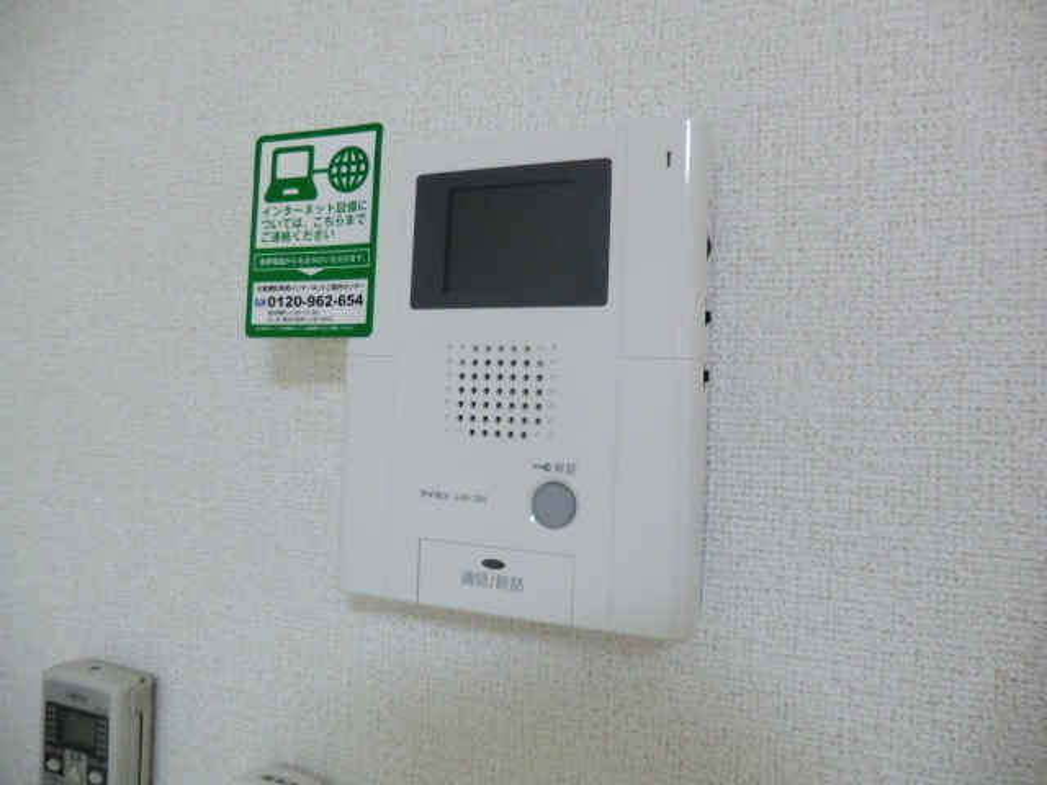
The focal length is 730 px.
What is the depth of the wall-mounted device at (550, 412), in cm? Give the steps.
Endpoints: (530, 136), (530, 622)
Actual size ~ 22.6 cm
Size in pixels = 622 - 136 = 486 px
Distance from the camera = focal length * actual size / size in pixels = 730 * 22.6 / 486 = 33.9 cm
